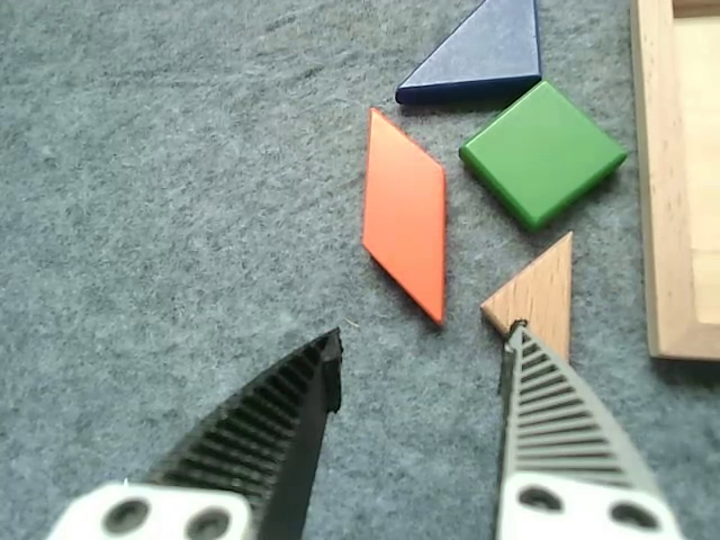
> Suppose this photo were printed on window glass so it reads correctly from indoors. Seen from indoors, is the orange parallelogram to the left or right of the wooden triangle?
left
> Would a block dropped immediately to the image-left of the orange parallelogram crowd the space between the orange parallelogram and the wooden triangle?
no
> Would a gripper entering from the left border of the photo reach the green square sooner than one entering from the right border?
no
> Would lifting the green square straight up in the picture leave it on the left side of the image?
no
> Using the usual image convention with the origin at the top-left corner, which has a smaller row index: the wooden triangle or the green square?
the green square
